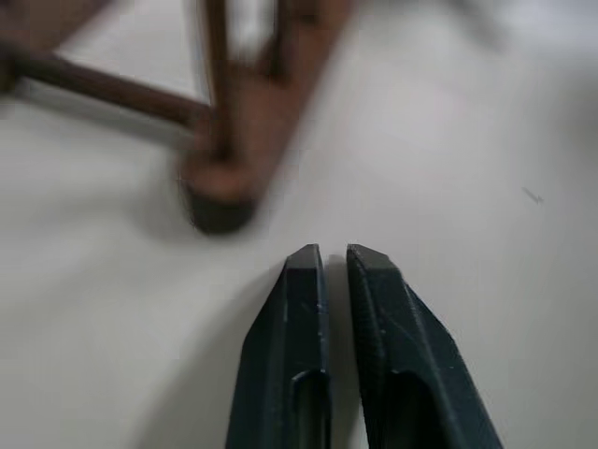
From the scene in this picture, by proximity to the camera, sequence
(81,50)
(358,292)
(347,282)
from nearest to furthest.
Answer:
(358,292)
(347,282)
(81,50)

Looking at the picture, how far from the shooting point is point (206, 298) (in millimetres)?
94

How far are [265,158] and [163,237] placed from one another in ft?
0.117

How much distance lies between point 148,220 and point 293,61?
71 mm

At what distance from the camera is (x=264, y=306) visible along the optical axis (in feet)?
0.240

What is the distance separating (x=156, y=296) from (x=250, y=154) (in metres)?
0.044

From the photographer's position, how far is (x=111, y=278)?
9.4 cm

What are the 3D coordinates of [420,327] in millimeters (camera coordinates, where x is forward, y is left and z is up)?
(66, -22, -18)

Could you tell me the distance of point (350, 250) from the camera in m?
0.094

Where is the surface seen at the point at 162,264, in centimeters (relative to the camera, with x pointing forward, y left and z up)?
(9.7, 3.6, -1.0)

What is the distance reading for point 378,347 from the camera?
62mm

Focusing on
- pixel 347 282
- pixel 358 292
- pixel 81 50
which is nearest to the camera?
pixel 358 292

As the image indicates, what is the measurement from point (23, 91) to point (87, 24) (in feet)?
0.108

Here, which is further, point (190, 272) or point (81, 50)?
point (81, 50)

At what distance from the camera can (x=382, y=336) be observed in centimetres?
6.3

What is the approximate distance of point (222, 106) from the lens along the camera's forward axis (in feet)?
0.258

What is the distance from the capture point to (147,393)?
3.20 inches

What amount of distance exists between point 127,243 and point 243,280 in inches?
1.30

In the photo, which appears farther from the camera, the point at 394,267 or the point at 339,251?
the point at 339,251

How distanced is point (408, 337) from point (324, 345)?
15mm

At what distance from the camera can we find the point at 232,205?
0.093 meters

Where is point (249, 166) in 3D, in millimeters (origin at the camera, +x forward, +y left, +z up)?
(98, 13, 16)

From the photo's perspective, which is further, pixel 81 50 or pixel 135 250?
pixel 81 50
